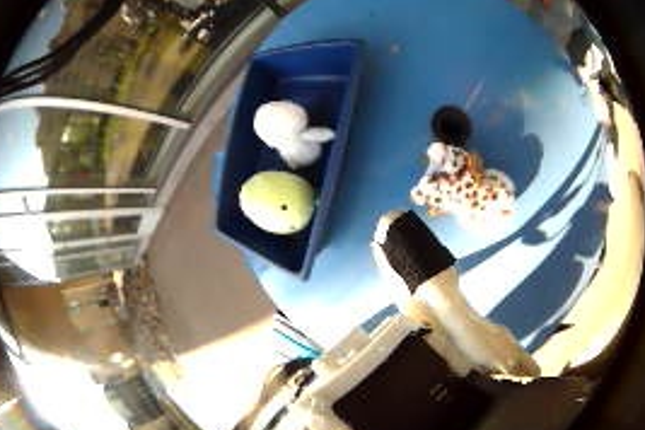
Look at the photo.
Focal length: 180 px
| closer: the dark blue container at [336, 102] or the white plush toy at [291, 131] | The white plush toy. |
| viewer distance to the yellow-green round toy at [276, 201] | 27.9 centimeters. |
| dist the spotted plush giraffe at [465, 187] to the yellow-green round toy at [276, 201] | 26.0 centimeters. |
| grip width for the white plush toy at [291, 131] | 7.8 centimeters. |
